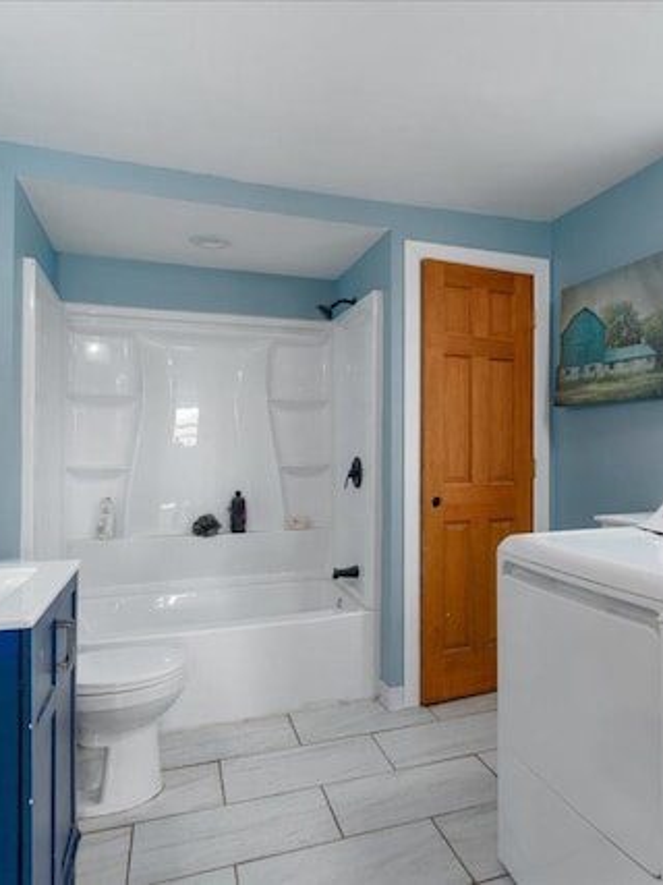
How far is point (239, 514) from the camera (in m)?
3.53
